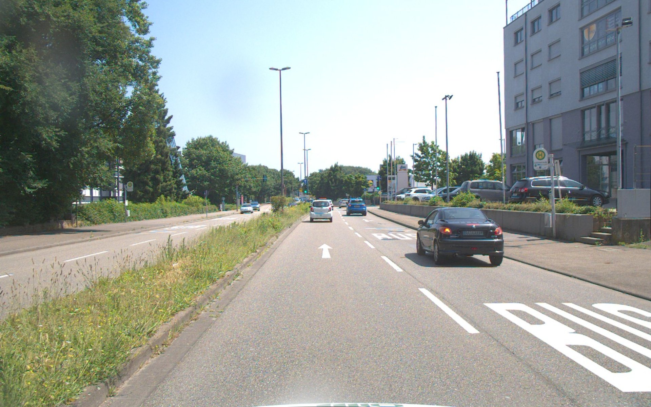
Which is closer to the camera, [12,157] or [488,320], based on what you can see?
[488,320]

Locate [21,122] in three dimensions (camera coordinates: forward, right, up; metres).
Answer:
(24.67, -13.92, 3.35)

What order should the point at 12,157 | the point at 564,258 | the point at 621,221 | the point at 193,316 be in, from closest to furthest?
the point at 193,316
the point at 564,258
the point at 621,221
the point at 12,157

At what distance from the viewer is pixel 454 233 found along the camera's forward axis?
12.7 m

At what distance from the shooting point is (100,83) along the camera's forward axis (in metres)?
28.6

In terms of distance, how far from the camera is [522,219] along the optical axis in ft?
75.5

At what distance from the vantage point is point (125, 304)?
6.50 m

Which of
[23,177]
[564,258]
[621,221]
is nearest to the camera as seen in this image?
[564,258]

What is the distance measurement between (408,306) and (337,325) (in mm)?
1541

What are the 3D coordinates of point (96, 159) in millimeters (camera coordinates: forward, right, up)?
(28419, -12191, 2020)

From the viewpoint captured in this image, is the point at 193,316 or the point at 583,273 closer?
the point at 193,316

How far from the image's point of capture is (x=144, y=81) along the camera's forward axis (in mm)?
32905

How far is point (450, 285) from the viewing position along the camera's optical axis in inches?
398

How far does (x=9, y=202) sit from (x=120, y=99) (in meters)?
7.24

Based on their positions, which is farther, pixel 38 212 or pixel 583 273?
pixel 38 212

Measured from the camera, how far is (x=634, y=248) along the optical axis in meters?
15.0

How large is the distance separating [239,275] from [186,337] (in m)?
4.63

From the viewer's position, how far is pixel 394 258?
14.7m

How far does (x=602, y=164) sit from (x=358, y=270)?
35.1 metres

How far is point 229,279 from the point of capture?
392 inches

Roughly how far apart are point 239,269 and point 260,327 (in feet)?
15.2

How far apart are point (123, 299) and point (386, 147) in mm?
62195

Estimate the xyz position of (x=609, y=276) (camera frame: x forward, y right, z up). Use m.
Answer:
(10.89, 5.53, -1.44)
